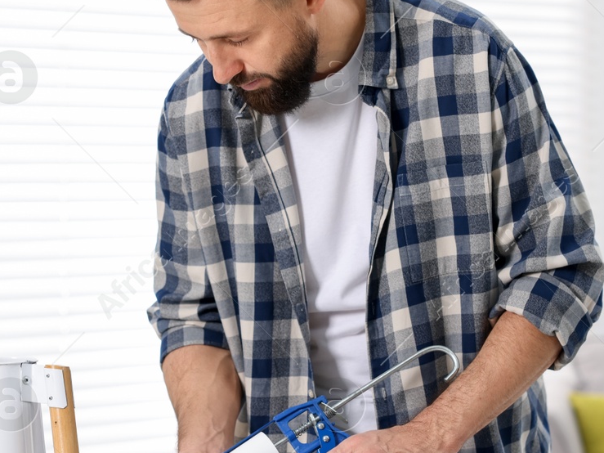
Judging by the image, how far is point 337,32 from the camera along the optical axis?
1.55m

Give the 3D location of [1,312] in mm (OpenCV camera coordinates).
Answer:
(-774, 223, 2872)

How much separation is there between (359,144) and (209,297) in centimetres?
31

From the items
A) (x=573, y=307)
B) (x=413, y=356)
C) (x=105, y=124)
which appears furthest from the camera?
(x=105, y=124)

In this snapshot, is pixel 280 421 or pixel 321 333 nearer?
pixel 280 421

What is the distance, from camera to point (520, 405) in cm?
159

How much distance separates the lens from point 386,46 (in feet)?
5.03

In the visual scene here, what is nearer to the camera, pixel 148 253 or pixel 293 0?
pixel 293 0

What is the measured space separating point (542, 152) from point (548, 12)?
2.97 metres

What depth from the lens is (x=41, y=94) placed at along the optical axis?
2.97 m

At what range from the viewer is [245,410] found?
160cm

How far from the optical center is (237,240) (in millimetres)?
1578

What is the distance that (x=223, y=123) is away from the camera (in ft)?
5.26

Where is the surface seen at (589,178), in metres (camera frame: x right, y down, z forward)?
(1.09, -0.18, 4.50)

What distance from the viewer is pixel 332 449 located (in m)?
1.25

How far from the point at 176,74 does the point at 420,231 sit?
1.85m

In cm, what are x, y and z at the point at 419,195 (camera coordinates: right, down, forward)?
(15, -4, 151)

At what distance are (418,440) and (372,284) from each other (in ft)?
0.86

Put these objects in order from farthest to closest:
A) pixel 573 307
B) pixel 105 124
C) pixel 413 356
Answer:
pixel 105 124 > pixel 573 307 > pixel 413 356

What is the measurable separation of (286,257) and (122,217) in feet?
5.36

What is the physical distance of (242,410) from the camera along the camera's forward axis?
63.4 inches

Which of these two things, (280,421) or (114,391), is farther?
(114,391)

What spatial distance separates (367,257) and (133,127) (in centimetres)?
174
